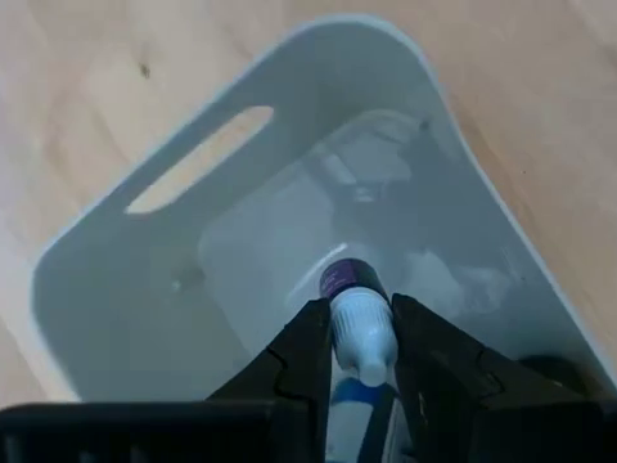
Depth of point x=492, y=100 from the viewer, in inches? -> Approximately 5.9 in.
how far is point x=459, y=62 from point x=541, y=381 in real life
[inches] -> I get 4.9 in.
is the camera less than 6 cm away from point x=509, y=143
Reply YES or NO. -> NO
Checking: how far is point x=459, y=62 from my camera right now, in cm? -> Maybe 15.2 cm.
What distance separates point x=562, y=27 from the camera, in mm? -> Around 139 mm.
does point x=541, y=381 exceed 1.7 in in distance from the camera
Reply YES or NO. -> YES
